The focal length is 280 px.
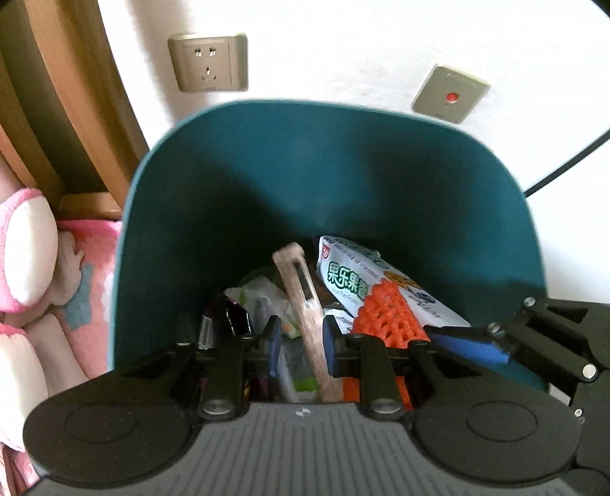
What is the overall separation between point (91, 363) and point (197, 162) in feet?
1.139

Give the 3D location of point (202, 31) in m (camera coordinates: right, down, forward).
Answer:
(-0.102, -0.222, 0.208)

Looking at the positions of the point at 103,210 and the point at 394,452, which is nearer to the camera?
the point at 394,452

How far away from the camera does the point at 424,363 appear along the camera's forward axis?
77 millimetres

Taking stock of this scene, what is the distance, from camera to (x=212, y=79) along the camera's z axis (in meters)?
0.271

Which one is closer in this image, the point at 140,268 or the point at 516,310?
the point at 140,268

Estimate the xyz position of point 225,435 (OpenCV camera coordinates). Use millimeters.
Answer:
(-16, 38, 48)

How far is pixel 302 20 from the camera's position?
0.677 ft

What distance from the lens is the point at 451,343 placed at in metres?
0.137

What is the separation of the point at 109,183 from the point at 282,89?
0.225 metres

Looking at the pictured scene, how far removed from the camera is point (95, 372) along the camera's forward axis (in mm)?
290

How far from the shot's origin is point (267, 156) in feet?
0.563

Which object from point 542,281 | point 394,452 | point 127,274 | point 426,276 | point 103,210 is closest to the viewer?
point 394,452

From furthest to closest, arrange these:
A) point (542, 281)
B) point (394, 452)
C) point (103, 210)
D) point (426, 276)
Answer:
1. point (103, 210)
2. point (426, 276)
3. point (542, 281)
4. point (394, 452)

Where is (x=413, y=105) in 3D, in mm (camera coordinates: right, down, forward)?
(139, -186, 307)

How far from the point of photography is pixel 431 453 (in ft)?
0.134

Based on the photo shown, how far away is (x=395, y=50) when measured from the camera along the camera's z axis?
0.233 m

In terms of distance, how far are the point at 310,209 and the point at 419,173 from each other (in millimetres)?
94

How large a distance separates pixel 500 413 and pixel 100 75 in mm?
294

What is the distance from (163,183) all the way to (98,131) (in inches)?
6.14

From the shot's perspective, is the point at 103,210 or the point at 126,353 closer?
the point at 126,353

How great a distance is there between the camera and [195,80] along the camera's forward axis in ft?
0.883

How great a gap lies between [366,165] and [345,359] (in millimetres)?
136
